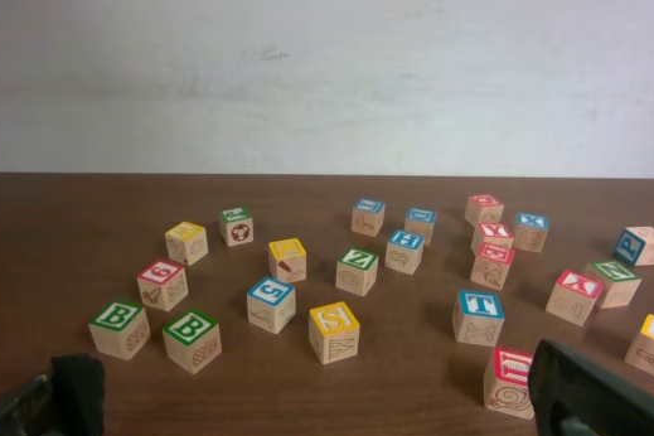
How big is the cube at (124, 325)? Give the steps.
Actual size ≈ 4.6 cm
Edges: (99, 351), (143, 307)
Apparent size = √((143 − 99)² + (351 − 307)²) = 62 px
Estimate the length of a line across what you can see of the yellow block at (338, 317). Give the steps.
Actual size ≈ 2.8 cm
Edges: (316, 323), (352, 314)
Apparent size = √((352 − 316)² + (323 − 314)²) = 37 px
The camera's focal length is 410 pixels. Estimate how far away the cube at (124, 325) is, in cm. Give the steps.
Depth = focal length × actual size ÷ apparent size = 410 × 4.6 ÷ 62 = 30.4 cm
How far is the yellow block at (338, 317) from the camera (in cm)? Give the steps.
Depth = focal length × actual size ÷ apparent size = 410 × 2.8 ÷ 37 = 31.0 cm
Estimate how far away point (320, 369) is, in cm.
30.3
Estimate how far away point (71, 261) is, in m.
0.421
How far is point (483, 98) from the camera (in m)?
0.565
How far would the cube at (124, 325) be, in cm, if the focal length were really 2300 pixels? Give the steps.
Depth = focal length × actual size ÷ apparent size = 2300 × 4.6 ÷ 62 = 170.6 cm
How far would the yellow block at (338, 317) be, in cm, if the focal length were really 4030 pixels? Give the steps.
Depth = focal length × actual size ÷ apparent size = 4030 × 2.8 ÷ 37 = 305.0 cm
